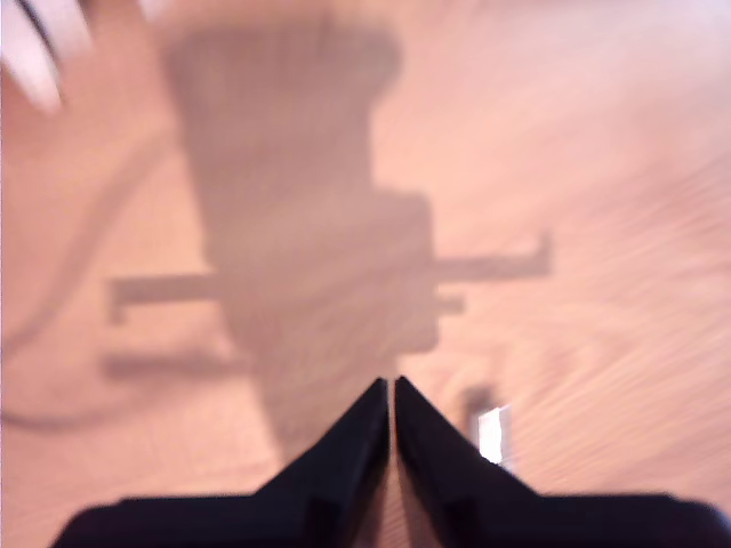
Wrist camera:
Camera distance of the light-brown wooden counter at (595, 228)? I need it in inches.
9.3 in.
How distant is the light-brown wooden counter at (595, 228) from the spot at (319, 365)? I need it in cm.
13.9 cm.
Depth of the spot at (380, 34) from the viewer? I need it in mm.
226 mm.
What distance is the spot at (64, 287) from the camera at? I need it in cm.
21.9 cm.
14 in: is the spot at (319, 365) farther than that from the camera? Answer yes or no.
No.
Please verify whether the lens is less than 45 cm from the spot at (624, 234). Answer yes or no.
Yes.
